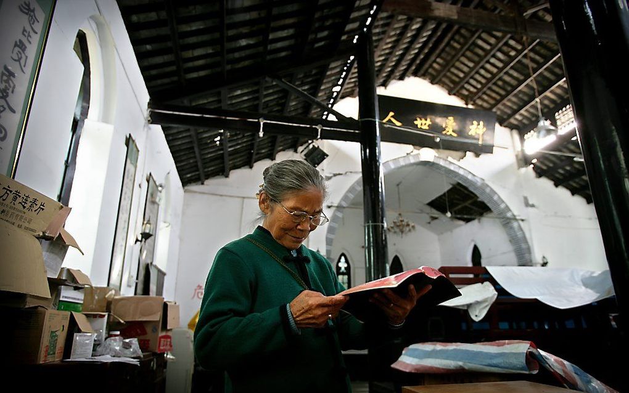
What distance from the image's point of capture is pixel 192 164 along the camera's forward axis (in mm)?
8289

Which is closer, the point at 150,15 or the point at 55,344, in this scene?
the point at 55,344

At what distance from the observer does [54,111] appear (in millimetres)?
2611

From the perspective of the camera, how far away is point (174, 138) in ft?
22.9

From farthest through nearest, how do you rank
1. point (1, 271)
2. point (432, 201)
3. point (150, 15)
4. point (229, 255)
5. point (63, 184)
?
point (432, 201) > point (150, 15) > point (63, 184) > point (1, 271) > point (229, 255)

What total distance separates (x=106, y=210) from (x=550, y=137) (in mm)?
7098

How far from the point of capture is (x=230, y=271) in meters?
1.12

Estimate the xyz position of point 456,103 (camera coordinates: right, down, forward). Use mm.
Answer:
(3971, -2621, 10648)

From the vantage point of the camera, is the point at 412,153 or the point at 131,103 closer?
the point at 131,103

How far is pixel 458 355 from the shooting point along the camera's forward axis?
2.82 meters

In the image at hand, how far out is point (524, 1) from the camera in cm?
755

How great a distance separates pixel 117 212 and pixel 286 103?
169 inches

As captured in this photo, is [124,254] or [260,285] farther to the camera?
[124,254]

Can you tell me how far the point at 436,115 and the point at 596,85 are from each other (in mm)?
5610

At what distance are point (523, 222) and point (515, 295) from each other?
16.2 feet

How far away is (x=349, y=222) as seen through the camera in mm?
13555

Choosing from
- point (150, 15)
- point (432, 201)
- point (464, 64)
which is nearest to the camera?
point (150, 15)

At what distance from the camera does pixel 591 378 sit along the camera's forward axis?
2033 millimetres

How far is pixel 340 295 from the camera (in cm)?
104

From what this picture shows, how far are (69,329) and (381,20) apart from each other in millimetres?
7215

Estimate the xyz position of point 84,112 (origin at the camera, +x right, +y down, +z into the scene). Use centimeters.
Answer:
(-223, -82, 368)

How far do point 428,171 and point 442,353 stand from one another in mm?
8509

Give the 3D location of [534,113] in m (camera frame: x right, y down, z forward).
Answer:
(5.90, -2.22, 10.16)
